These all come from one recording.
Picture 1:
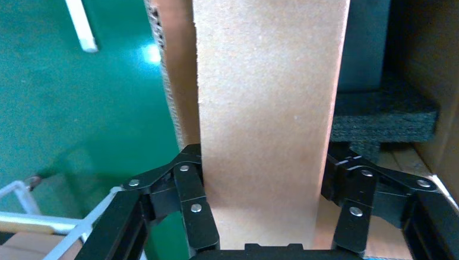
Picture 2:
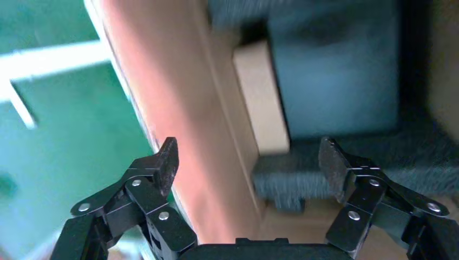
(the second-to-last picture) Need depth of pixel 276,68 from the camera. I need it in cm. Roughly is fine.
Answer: 10 cm.
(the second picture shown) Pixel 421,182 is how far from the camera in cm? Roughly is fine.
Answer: Pixel 421,182 sits about 30 cm away.
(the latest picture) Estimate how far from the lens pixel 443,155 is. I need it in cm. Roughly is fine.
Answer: 31 cm from the camera.
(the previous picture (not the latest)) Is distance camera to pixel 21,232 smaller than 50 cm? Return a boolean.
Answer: False
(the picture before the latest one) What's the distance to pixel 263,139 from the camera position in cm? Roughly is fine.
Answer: Around 12 cm.
